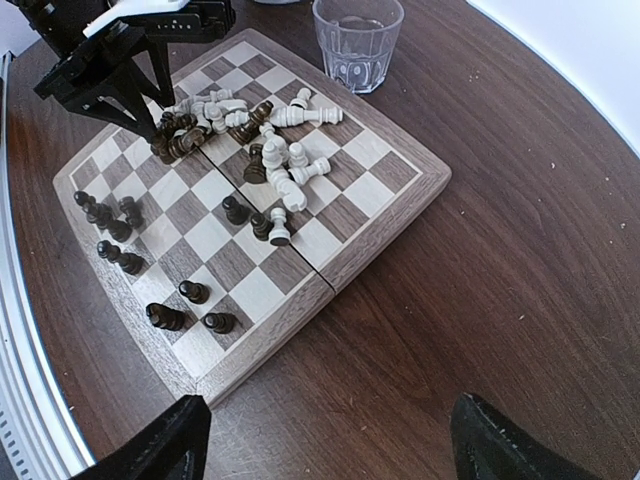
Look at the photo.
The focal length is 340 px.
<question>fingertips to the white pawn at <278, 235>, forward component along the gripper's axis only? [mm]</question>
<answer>Still 155 mm.</answer>
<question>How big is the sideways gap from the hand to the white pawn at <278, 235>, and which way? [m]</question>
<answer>Best guess: 0.035 m left.</answer>
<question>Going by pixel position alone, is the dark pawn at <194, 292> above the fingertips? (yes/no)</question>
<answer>Yes.</answer>
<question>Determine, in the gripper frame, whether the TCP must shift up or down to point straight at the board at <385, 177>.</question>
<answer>Move up.</answer>
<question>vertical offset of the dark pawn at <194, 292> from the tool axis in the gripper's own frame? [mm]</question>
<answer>Move the gripper 36 mm down.</answer>
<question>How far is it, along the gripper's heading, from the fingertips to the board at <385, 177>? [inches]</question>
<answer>That'd be 8.1 in.</answer>
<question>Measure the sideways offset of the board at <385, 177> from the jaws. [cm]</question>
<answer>Estimate: 4.7 cm right.</answer>
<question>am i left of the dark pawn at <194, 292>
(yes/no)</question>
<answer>No.</answer>
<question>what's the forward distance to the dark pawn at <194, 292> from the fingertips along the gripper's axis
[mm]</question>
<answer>124 mm forward.</answer>
